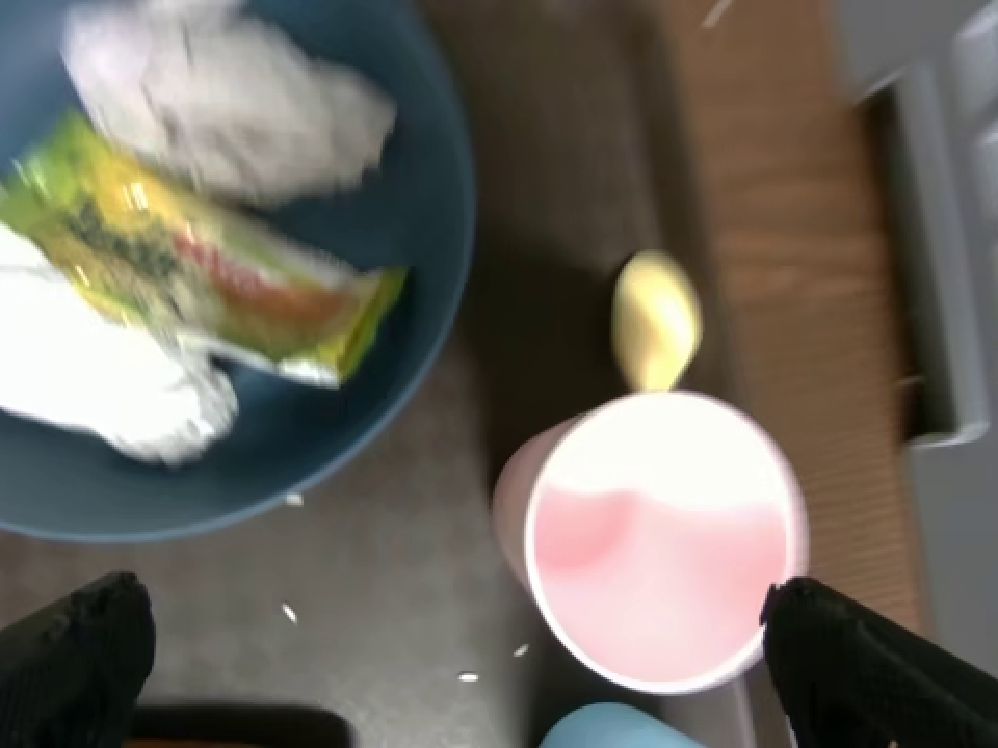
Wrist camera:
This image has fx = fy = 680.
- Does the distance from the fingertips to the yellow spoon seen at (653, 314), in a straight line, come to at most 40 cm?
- Yes
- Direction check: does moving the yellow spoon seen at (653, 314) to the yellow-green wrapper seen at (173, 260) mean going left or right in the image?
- Left
